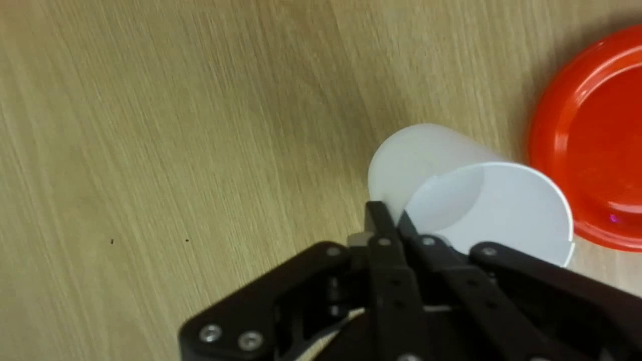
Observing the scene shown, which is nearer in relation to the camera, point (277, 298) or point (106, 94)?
point (277, 298)

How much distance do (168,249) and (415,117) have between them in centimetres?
21.5

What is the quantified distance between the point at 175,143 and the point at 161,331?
160 millimetres

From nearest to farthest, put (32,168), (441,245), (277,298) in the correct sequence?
(277,298) < (441,245) < (32,168)

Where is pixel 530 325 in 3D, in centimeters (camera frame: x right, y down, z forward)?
(4.5, 3.1, 7.9)

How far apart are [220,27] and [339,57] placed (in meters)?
0.09

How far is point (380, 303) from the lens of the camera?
0.294 feet

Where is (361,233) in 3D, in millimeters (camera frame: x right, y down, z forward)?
(17, 21, 148)

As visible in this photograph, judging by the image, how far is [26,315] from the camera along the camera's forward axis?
33.6 cm

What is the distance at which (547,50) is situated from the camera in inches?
8.93

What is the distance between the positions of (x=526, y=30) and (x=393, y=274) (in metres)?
0.20

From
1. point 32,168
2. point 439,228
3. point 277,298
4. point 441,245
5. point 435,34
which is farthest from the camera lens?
point 32,168

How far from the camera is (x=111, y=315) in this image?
12.50 inches

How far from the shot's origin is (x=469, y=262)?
11.9 cm

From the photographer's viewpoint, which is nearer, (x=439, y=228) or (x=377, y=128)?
(x=439, y=228)

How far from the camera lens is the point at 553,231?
164 mm

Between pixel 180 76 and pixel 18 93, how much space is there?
142mm

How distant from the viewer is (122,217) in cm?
29.8

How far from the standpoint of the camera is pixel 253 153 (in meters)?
0.27

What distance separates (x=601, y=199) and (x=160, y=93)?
0.31m

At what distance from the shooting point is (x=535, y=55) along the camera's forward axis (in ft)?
0.75

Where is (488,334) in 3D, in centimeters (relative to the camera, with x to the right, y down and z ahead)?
(3.6, 3.3, 7.9)

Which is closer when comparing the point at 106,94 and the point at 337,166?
the point at 337,166
